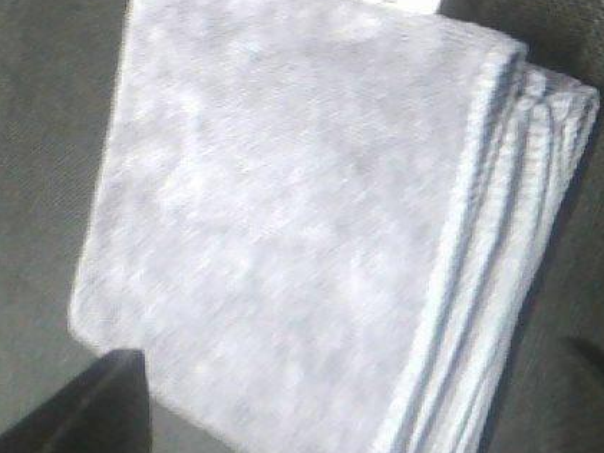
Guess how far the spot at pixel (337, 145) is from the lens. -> 0.223 m
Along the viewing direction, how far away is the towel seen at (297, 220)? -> 0.235 m
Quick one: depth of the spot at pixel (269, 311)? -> 0.244 m
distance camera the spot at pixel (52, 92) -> 0.336 m
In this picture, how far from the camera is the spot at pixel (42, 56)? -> 0.338 m
